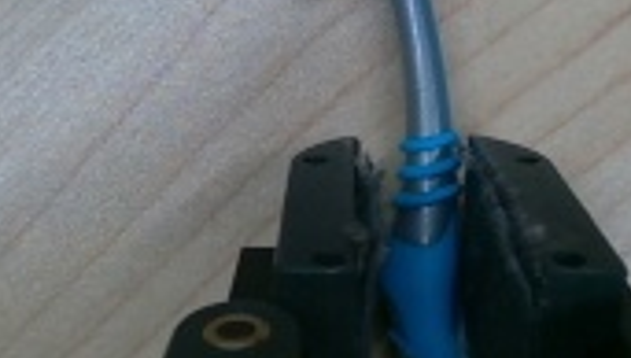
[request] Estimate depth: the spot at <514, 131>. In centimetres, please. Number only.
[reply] 11.2
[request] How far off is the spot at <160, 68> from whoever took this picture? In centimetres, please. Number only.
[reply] 11.7
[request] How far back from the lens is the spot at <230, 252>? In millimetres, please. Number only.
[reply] 115
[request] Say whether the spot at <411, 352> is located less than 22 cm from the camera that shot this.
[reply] yes
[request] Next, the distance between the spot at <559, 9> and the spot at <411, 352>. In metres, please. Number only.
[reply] 0.054
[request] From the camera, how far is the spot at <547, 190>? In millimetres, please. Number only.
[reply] 81
